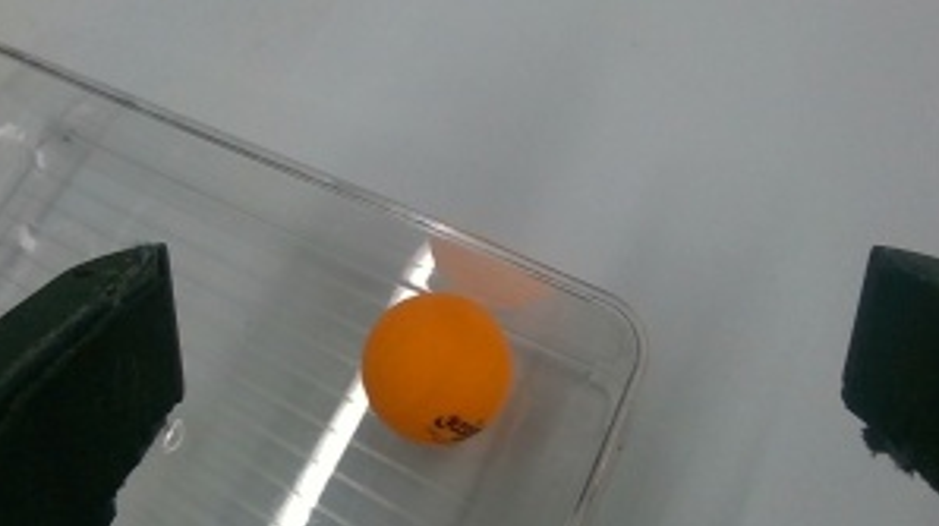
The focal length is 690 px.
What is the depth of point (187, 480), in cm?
21.8
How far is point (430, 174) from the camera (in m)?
0.24
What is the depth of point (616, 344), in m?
0.20
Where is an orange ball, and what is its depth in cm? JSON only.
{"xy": [439, 351], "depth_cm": 17.3}
